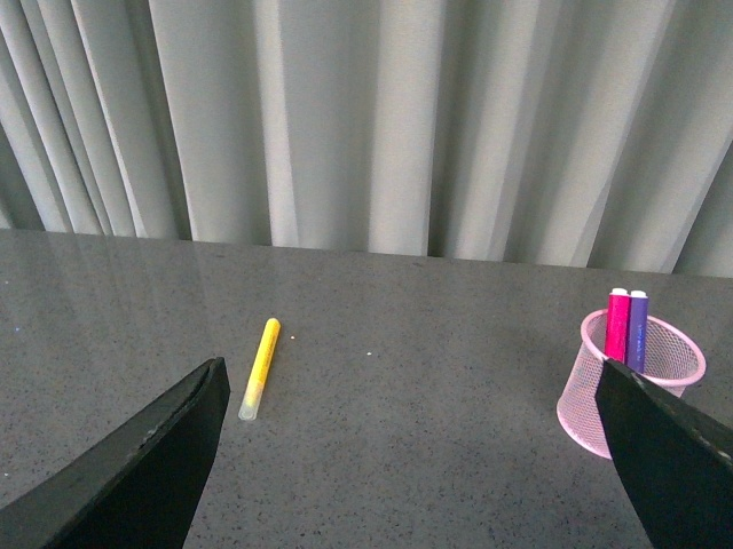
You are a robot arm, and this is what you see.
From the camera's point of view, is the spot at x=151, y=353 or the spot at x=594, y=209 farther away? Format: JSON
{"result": "spot at x=594, y=209"}
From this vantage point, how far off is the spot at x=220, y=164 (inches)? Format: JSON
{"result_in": 25.0}
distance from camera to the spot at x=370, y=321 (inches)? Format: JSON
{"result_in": 21.1}
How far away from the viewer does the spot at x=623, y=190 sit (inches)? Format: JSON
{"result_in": 25.7}
